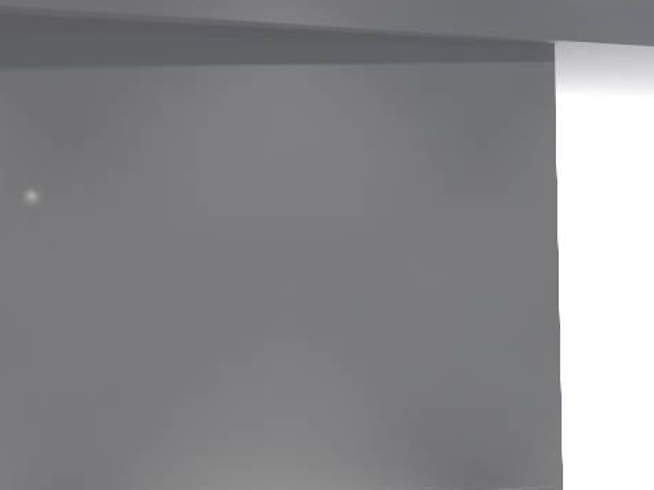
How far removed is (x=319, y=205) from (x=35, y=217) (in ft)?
2.10

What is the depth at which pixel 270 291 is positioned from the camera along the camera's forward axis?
9.45 ft

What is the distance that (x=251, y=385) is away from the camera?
2856mm

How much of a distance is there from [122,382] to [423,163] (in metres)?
0.88

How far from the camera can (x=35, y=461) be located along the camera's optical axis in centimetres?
273

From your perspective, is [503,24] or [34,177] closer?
[34,177]

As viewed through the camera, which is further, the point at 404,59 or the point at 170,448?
the point at 404,59

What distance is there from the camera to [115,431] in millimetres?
2778

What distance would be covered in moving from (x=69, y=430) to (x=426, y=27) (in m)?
1.24

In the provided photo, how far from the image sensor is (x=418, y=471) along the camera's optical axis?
9.64 ft

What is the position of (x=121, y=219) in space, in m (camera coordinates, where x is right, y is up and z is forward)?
(-0.46, 0.06, 2.81)

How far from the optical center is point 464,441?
117 inches

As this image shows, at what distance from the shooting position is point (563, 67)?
3.40 metres

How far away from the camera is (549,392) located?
3031 millimetres

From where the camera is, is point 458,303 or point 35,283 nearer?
point 35,283

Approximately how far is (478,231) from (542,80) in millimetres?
417

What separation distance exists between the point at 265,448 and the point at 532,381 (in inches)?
26.8

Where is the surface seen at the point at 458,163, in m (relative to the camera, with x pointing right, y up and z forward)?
(0.32, 0.20, 3.01)

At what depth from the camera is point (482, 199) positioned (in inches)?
119

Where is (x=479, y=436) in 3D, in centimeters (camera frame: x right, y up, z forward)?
(37, -46, 298)

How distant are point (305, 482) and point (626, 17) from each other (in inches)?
55.3
